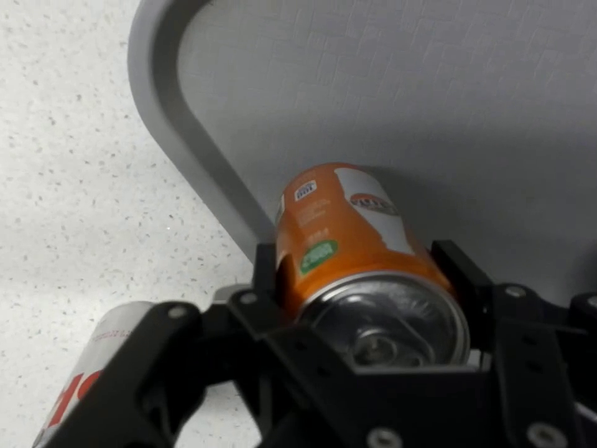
the point at 83,251 z-depth: 26.7 centimeters
camera depth of the point at 357,261: 13.1 centimeters
spatial distance the point at 83,251 to the point at 450,127: 22.1 centimeters
depth reading for the point at 30,133: 23.4 centimeters
line length the point at 30,133 to the point at 50,358: 15.7 centimeters
shallower of the point at 450,127 and the point at 50,358: The point at 450,127
